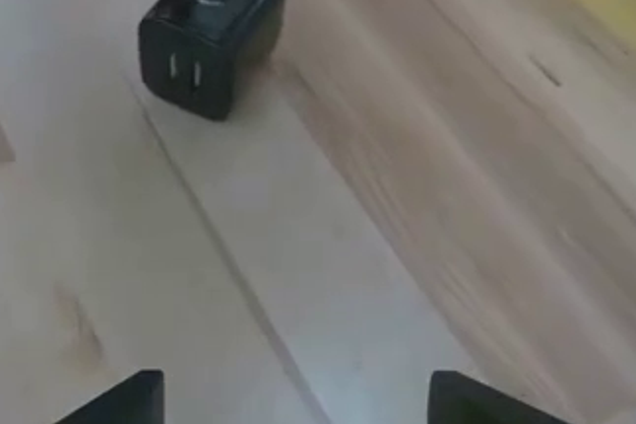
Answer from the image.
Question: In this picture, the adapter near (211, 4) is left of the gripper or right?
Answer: With the gripper as reference, the adapter near (211, 4) sits to the left.

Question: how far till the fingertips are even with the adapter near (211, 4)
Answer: In the gripper's forward direction, the gap from the tips to the adapter near (211, 4) measures 107 mm.

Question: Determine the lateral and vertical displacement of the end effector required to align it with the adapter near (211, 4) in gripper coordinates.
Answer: In the gripper's frame, pointing the fingers straight at the adapter near (211, 4) calls for a shift of 19 mm to the left and 66 mm up.

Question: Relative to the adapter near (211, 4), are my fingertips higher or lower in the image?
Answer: In the image, the fingertips appear lower than the adapter near (211, 4).

